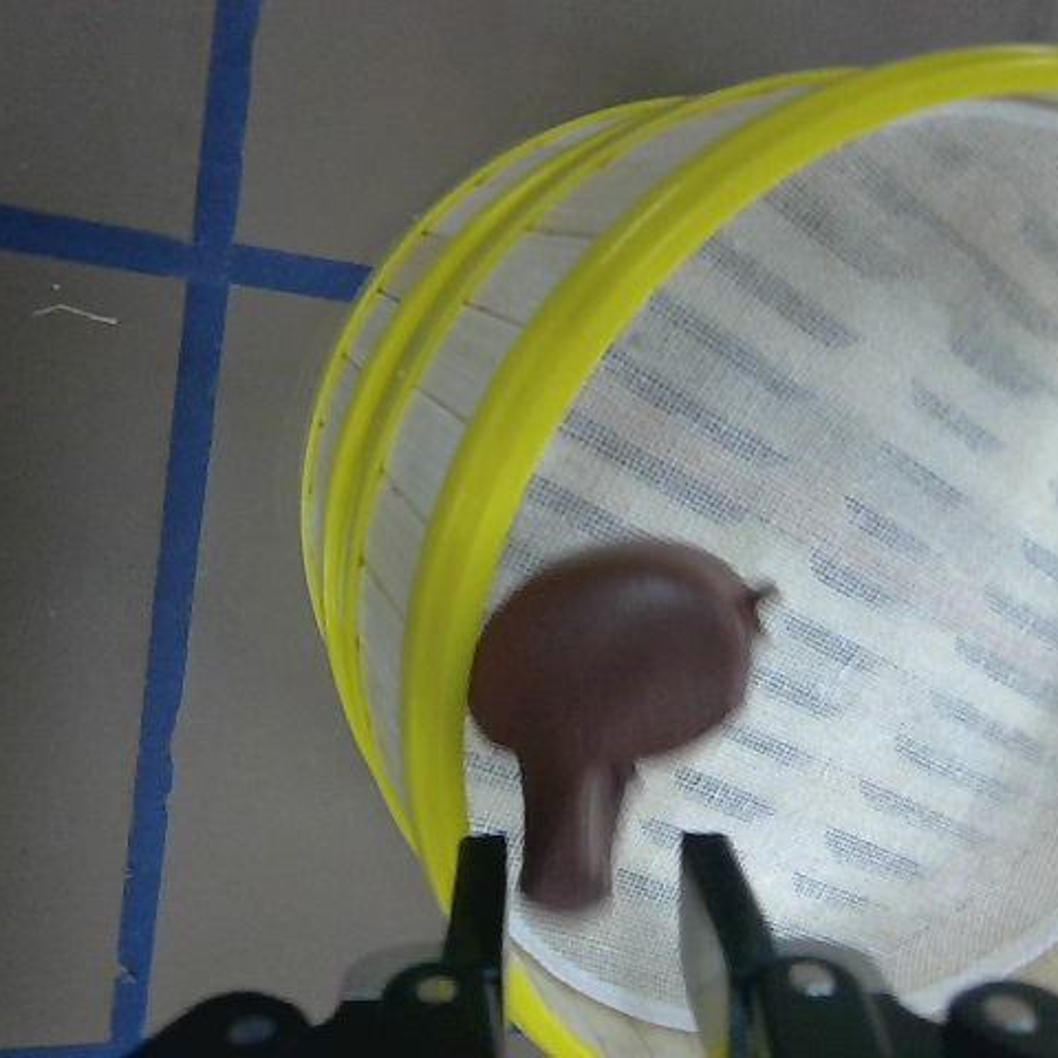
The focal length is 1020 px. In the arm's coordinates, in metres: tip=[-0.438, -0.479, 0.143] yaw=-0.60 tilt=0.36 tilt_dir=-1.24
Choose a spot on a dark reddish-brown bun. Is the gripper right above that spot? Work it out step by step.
Dark reddish-brown bun: pixel (607, 662)
Where the gripper would land: (594, 898)
Offset right in the image ≈ 0.007 m
Offset up in the image ≈ 0.034 m
Image right, in the arm's axes = (cos(yaw), sin(yaw)) = (cos(-0.60), sin(-0.60)) = (0.825, -0.565)
Image up, in the arm's axes = (-sin(yaw), cos(yaw)) = (0.565, 0.825)
Move = offset right × image right + offset up × image up = 0.007 × (0.825, -0.565) + 0.034 × (0.565, 0.825) = (0.025, 0.024) m
Target = tip + move = (-0.438, -0.479) + (0.025, 0.024) = (-0.413, -0.455) m
Distance to move = √(0.025² + 0.024²) = 0.035 m
Lined up (within 0.02 m)? 0.035 ≥ 0.02, so no
